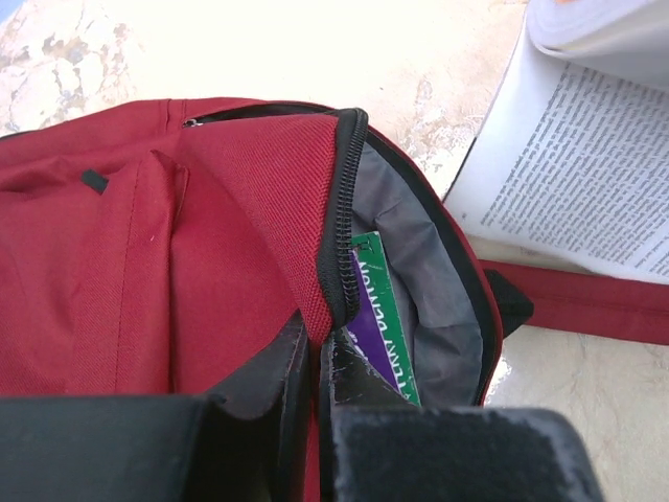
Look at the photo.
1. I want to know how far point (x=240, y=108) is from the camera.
about 11.5 inches
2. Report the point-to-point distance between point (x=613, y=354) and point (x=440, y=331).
about 5.2 inches
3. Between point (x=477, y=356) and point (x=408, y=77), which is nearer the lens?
point (x=477, y=356)
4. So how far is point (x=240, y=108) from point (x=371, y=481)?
about 11.8 inches
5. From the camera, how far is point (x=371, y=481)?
about 1.2 inches
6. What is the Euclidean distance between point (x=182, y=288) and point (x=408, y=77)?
about 10.0 inches
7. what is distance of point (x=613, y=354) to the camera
about 11.4 inches
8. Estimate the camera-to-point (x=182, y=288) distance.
about 9.2 inches
